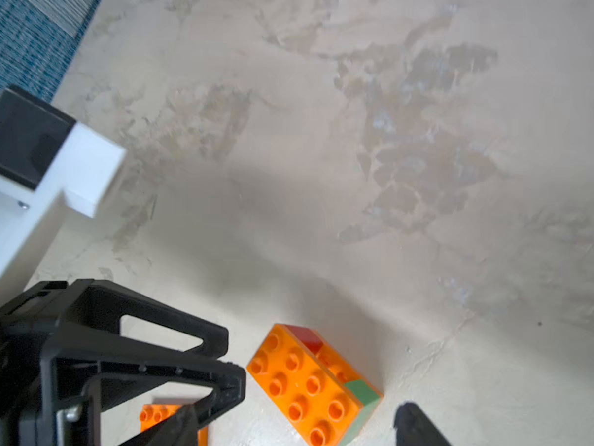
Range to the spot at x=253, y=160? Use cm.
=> 32.5
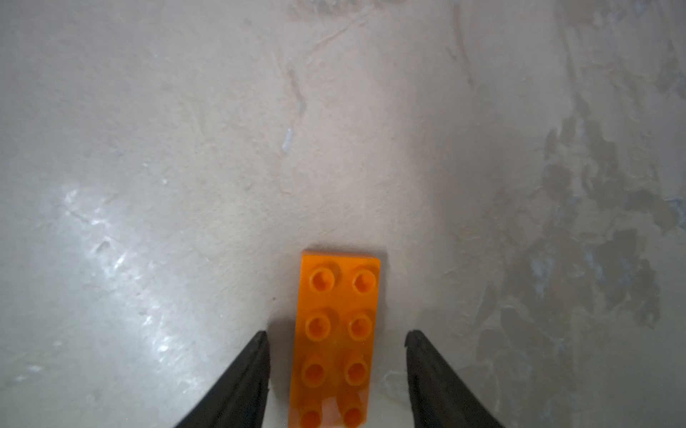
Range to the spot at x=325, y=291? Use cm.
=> 9.0
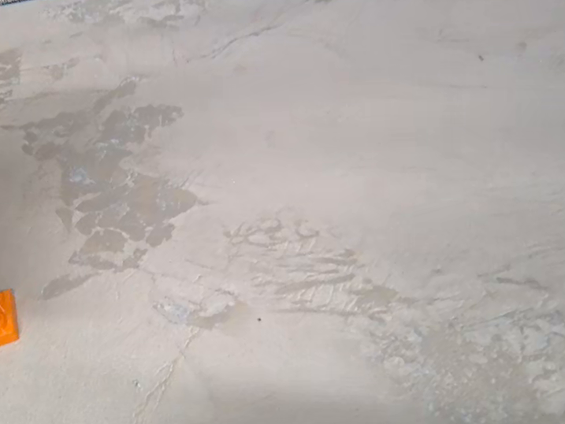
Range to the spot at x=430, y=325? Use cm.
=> 30.0
